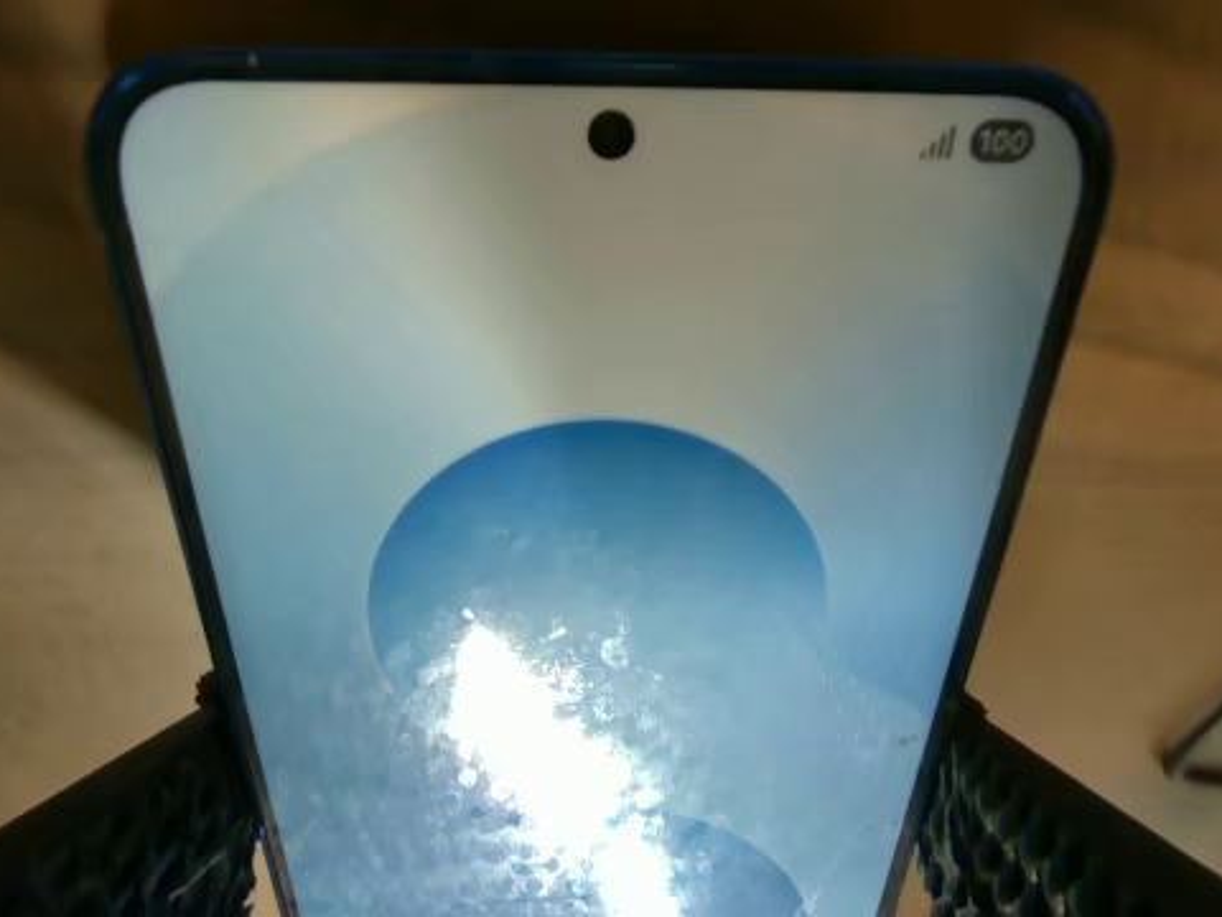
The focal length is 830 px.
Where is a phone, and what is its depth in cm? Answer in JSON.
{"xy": [602, 319], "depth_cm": 6.2}
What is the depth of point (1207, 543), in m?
0.156
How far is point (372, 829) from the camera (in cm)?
8.5
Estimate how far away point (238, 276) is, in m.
0.060
